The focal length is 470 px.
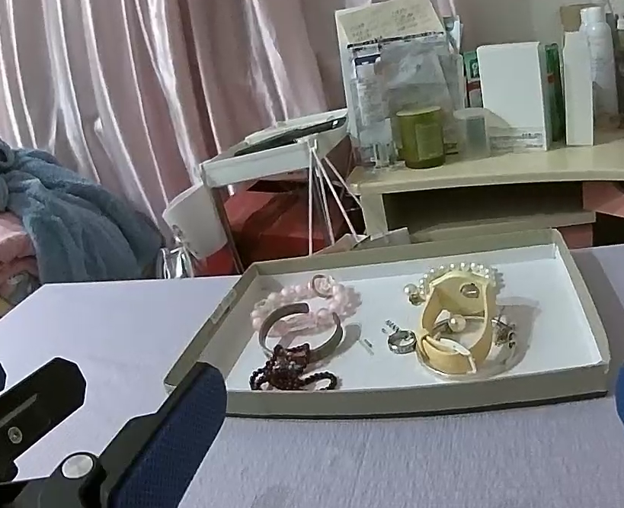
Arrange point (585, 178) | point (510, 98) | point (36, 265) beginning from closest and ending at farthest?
point (585, 178)
point (510, 98)
point (36, 265)

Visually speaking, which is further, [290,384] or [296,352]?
[296,352]

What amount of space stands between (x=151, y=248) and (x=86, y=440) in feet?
3.378

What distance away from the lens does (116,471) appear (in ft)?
0.246

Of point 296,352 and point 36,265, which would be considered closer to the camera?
point 296,352

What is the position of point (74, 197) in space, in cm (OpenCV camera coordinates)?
(-65.5, -13.8, 115.6)

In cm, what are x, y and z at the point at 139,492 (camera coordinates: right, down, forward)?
(-3.4, 4.3, 7.6)

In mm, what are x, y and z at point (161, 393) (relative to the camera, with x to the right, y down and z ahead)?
(-128, 113, 361)

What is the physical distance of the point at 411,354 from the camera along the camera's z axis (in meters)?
0.326

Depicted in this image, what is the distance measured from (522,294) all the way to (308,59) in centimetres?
84.8

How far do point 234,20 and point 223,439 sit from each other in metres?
1.039

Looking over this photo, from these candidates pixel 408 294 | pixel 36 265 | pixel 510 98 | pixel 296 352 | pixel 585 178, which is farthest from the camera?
pixel 36 265

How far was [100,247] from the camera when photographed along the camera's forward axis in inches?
44.71

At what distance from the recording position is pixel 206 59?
41.94 inches

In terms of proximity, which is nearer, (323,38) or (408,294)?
(408,294)

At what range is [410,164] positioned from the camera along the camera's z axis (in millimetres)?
762

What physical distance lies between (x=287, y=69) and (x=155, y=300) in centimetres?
69.6

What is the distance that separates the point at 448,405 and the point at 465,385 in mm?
19

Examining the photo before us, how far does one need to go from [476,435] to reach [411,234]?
0.549 meters

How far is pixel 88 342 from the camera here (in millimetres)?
475

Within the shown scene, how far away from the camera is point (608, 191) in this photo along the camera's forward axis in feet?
2.031

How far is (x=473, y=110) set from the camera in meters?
0.741

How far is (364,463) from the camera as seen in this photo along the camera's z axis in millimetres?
248
